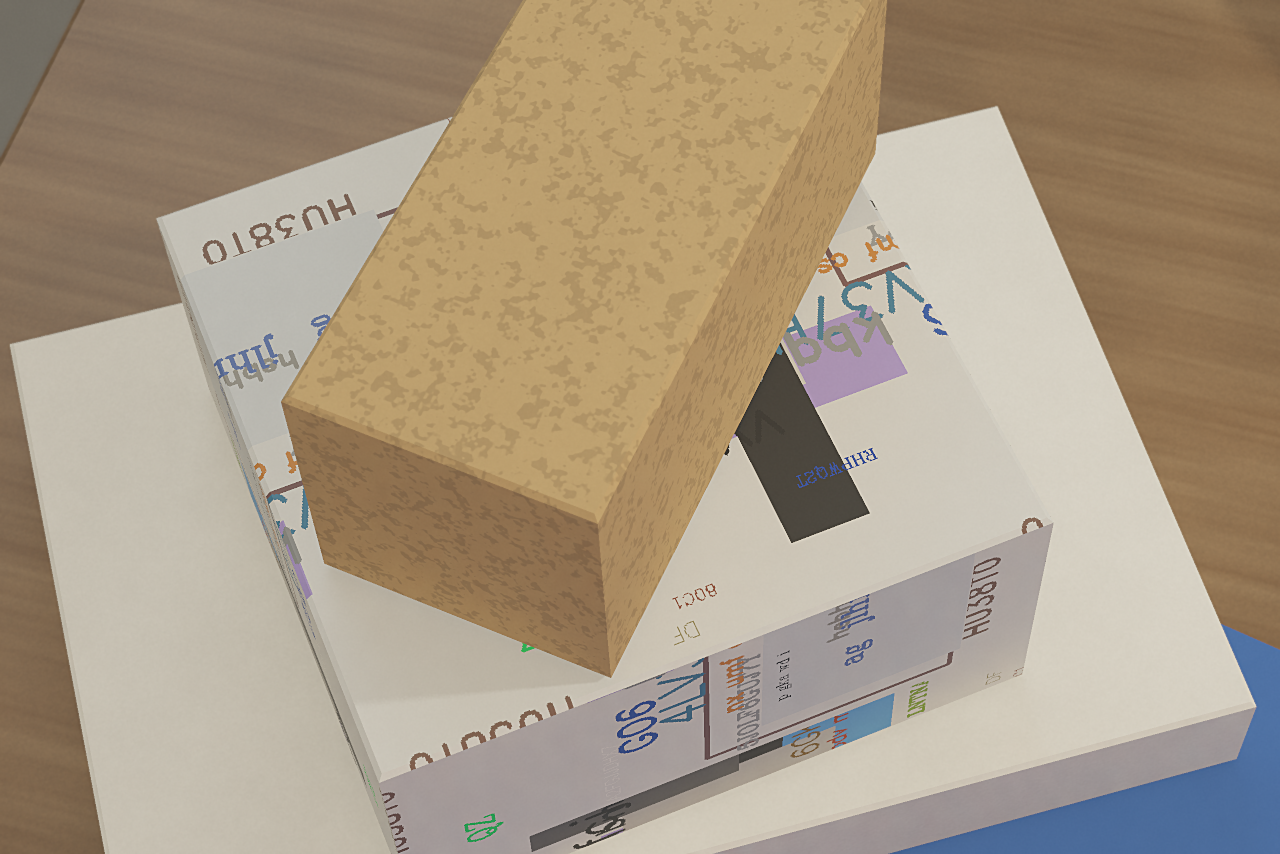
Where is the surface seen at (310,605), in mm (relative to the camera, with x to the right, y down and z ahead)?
(-47, 26, 398)

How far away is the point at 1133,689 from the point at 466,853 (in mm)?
111

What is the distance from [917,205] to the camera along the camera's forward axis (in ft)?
1.620

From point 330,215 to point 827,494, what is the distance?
0.300ft

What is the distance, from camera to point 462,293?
36.8 centimetres

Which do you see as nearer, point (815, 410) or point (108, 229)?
point (815, 410)

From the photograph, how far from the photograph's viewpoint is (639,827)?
1.424 feet

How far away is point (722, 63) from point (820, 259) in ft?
0.155

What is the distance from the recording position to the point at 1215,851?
1.485ft

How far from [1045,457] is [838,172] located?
79 mm

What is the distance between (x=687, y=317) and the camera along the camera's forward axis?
36.5 centimetres

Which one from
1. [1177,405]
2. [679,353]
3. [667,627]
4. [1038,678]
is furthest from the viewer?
[1177,405]

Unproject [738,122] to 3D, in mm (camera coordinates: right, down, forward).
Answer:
(14, -42, 381)

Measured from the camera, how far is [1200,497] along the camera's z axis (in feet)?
1.606

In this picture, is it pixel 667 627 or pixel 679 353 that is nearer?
pixel 679 353

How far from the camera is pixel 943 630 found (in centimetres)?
41.8

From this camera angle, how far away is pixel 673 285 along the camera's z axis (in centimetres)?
36.8

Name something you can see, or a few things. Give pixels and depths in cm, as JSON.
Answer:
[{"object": "box", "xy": [582, 306], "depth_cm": 36.6}]
